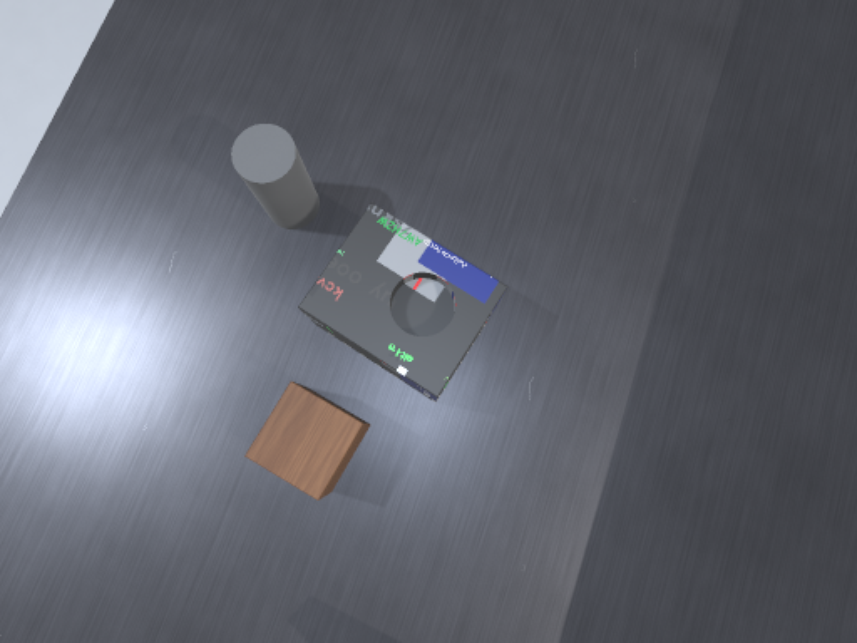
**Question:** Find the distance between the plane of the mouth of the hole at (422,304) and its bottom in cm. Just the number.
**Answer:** 1.1

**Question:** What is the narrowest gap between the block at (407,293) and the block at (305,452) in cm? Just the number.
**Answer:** 2.8

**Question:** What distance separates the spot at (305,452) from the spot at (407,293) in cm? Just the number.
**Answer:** 8.9

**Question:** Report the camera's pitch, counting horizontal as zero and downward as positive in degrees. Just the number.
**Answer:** 79

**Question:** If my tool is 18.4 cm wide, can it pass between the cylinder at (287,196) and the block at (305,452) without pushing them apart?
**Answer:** Nope.

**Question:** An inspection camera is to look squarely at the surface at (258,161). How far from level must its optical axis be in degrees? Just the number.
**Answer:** 90

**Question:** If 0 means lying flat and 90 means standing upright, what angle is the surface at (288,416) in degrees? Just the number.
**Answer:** 0

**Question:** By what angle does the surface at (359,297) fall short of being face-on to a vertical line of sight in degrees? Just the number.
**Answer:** 0

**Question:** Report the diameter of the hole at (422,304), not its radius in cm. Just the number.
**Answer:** 3.1

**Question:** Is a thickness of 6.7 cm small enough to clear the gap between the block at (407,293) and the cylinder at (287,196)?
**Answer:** Nope.

